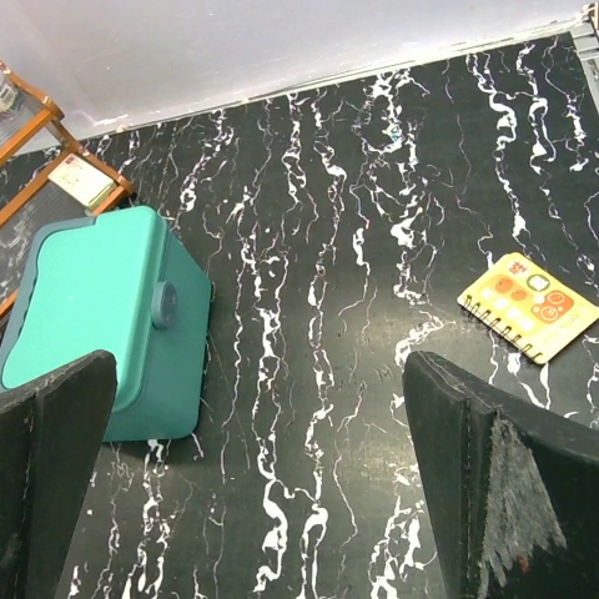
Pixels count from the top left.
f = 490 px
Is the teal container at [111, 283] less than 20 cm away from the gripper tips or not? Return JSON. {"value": false}
